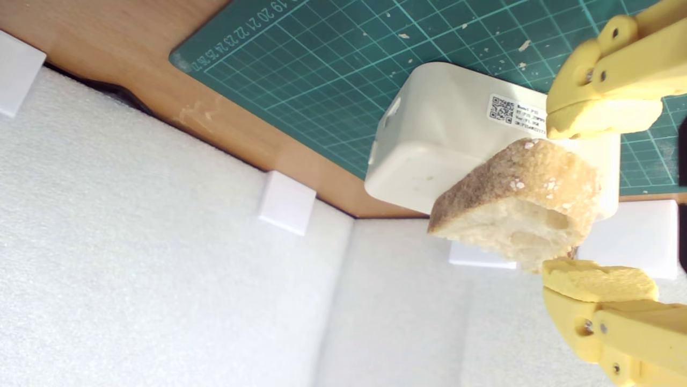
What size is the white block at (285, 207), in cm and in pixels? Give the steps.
Real span ≈ 6.9 cm
Opposite edges: (280, 226), (293, 179)
Span in pixels = √((293 - 280)² + (226 - 179)²) = 49 px
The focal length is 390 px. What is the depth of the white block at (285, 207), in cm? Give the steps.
Depth = focal length × real span / span in pixels = 390 × 6.9 / 49 = 54.9 cm
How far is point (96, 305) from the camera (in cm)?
41.1
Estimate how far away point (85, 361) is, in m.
0.402
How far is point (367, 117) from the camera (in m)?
0.340
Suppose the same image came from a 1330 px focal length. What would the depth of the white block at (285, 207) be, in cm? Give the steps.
Depth = focal length × real span / span in pixels = 1330 × 6.9 / 49 = 187.3 cm
